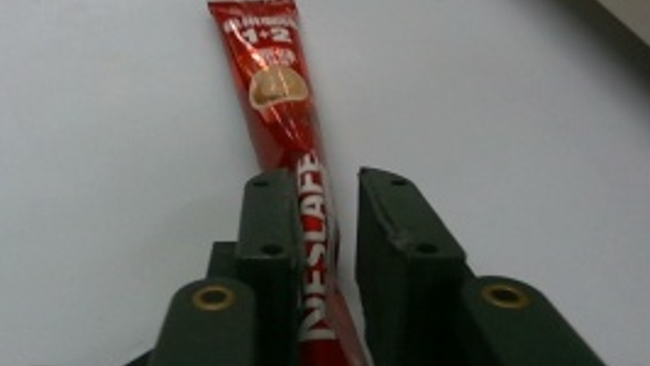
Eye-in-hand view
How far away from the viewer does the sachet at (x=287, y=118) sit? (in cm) I'd say 10.3 cm.
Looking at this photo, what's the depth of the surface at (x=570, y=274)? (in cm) I'd estimate 12.0 cm.
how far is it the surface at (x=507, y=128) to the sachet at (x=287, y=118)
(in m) About 0.066 m, straight-line.
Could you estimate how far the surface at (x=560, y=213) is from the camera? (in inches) Close to 5.0 in.
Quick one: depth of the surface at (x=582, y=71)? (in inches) Looks like 6.0 in.
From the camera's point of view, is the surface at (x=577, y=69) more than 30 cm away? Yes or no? No
